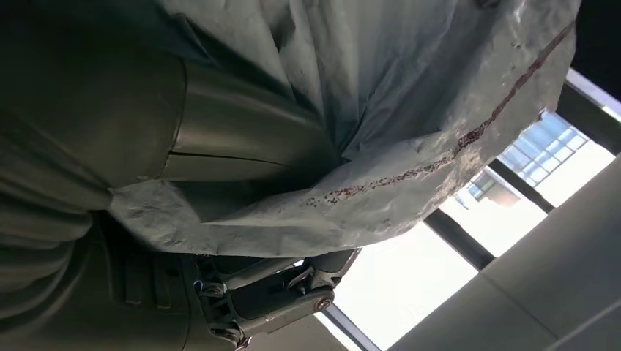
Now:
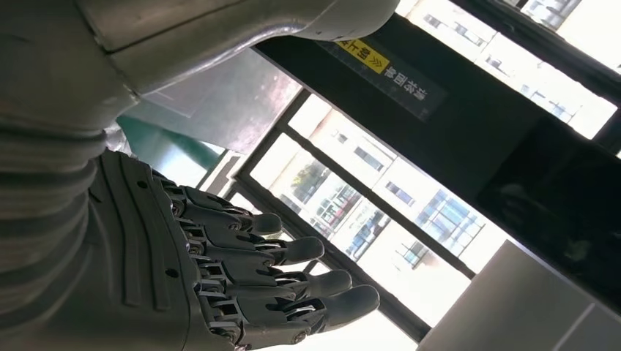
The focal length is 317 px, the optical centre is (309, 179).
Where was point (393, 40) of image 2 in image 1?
out of view
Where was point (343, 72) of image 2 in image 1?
out of view
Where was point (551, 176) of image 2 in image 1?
out of view
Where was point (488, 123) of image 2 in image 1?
out of view
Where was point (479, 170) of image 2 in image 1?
out of view
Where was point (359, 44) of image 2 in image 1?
out of view
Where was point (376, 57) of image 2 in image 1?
out of view
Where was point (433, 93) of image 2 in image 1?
out of view
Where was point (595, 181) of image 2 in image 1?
out of view
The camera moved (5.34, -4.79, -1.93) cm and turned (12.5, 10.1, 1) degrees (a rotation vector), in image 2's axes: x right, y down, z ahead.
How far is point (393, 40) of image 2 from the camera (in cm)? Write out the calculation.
Same point in image 1: out of view, so can't triangulate
Depth by eye ≈ 39.9 cm
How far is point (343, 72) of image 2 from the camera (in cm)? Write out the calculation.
Same point in image 1: out of view, so can't triangulate
Depth by eye ≈ 41.4 cm
